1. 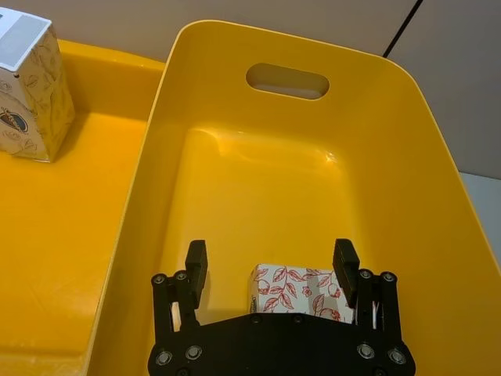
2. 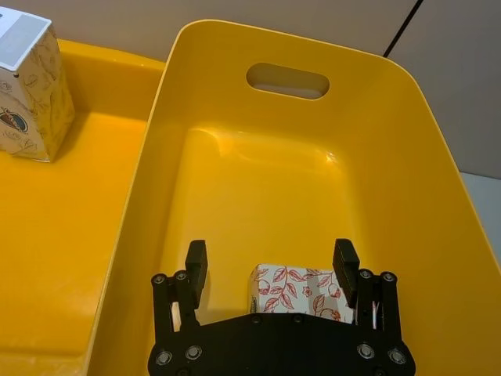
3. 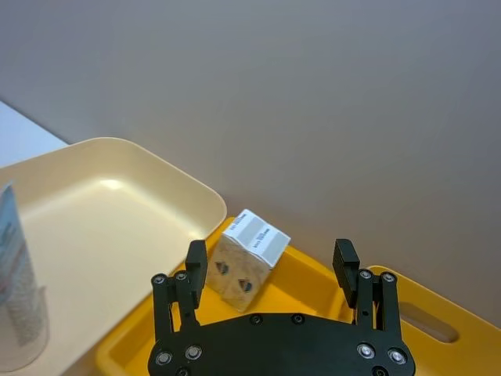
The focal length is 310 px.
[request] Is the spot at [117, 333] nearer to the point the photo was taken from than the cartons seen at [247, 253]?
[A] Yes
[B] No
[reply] A
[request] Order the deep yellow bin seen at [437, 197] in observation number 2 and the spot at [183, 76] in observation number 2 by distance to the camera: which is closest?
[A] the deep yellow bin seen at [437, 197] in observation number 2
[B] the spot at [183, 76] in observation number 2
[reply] A
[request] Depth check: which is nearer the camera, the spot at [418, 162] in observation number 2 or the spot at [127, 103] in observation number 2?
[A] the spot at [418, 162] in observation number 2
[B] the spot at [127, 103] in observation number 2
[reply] A
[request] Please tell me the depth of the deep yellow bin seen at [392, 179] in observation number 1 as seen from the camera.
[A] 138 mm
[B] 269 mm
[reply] B
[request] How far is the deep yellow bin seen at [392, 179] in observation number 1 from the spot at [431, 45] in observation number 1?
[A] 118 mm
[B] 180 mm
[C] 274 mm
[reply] A
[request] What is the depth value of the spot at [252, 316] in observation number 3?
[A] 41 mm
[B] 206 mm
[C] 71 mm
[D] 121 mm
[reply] D
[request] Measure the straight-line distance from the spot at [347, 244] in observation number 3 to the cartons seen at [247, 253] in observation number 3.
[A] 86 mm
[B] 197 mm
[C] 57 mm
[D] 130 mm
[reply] B
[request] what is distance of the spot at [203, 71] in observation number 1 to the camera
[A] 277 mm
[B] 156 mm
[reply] A
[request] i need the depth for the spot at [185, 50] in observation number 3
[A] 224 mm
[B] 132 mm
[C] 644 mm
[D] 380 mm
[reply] D
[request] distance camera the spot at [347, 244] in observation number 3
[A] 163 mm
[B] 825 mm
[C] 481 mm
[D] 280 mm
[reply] A
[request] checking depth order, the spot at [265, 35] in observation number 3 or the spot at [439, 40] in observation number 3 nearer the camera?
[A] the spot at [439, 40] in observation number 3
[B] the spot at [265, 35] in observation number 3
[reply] A
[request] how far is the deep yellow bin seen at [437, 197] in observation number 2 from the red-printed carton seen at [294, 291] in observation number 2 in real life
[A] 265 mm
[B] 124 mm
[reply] B
